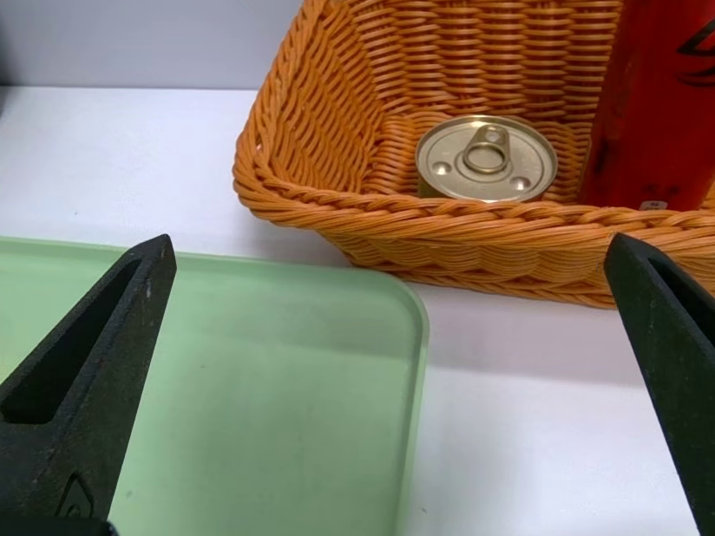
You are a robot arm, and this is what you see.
Estimate the real-world distance between the point at x=695, y=64 and the point at x=499, y=458. In centimeters, please.
Answer:
Approx. 16.4 cm
More than 9 cm between the camera and the point at x=218, y=502? Write 1 for yes and 0 for no.
Answer:
1
What is the distance between the camera and the point at x=27, y=306 in centimeters?
Answer:
Approx. 30.0 cm
So is the point at x=683, y=59 further from the camera than 40 cm, would you say? Write 1 for yes and 0 for no.
Answer:
0
In terms of depth, which comes first from the camera: the point at x=499, y=458 or the point at x=489, y=122?
Answer:
The point at x=499, y=458
